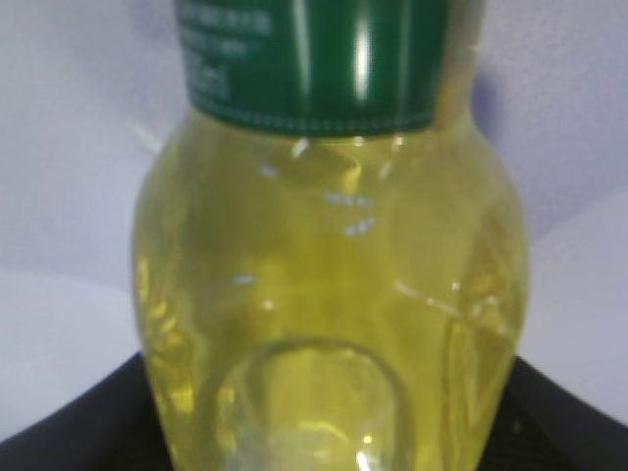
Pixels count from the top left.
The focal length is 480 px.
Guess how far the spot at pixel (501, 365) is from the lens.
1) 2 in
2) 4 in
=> 2
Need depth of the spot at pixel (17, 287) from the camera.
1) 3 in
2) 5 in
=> 2
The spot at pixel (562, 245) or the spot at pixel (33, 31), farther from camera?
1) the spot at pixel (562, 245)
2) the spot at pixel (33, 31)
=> 1
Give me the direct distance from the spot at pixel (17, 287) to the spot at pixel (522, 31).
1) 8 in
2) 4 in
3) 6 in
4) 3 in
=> 3
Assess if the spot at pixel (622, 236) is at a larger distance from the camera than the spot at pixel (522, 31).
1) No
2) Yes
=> 2
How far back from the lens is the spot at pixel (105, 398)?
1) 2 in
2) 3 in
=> 2
